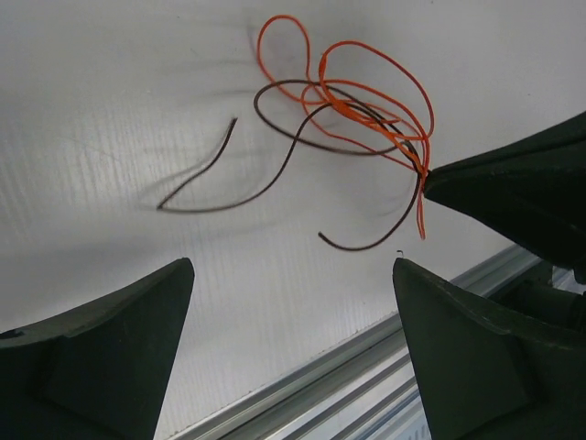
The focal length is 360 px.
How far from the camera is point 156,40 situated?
17.6 centimetres

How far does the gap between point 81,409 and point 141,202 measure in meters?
0.12

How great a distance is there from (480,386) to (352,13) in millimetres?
250

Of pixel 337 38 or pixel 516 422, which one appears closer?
pixel 516 422

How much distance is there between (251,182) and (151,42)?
0.292 ft

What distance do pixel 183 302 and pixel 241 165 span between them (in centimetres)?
10.1

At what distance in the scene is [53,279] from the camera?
0.535ft

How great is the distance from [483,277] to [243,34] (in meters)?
0.37

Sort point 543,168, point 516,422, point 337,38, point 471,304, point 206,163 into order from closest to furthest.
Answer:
1. point 516,422
2. point 471,304
3. point 543,168
4. point 206,163
5. point 337,38

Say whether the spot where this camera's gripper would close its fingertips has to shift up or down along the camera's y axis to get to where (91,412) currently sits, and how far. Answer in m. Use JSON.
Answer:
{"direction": "down", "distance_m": 0.023}

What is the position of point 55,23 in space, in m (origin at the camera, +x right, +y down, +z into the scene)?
(-0.102, -0.086, 0.152)

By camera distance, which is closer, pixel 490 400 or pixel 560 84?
pixel 490 400

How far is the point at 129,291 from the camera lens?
0.346ft

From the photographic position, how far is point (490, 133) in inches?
15.09

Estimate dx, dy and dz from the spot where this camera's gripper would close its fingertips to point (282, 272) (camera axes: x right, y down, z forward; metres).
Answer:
(-0.007, 0.014, 0.092)

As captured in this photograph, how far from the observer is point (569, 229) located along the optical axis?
168 mm

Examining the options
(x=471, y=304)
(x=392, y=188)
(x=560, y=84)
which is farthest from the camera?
(x=560, y=84)

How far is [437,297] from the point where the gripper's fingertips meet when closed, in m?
0.06

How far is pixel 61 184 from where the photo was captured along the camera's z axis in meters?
0.16

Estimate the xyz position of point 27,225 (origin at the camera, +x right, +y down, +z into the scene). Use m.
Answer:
(-0.117, 0.000, 0.155)

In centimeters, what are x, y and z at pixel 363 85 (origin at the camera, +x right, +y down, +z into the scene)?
(5.0, -10.3, 26.3)

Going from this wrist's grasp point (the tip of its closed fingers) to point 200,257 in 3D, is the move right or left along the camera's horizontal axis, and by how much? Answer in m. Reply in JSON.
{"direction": "left", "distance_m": 0.052}

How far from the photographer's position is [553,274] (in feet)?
1.71

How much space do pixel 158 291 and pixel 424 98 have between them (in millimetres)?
281

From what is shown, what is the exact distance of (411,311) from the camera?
0.416ft

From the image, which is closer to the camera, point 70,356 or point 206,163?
point 70,356

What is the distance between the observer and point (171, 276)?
0.12 meters
